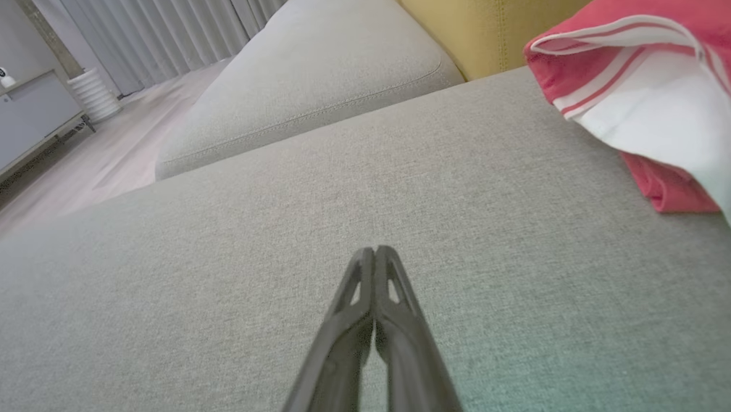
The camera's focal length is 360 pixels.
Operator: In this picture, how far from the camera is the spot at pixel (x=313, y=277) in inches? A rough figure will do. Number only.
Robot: 8
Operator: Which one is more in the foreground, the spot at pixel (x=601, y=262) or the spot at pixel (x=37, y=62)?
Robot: spot at pixel (x=601, y=262)
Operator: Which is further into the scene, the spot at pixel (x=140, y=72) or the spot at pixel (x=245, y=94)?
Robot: spot at pixel (x=140, y=72)
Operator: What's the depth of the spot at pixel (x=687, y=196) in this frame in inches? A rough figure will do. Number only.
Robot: 6
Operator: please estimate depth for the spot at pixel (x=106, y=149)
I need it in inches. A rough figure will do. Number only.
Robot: 87
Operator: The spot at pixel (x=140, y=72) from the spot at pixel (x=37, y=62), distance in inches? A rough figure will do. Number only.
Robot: 35
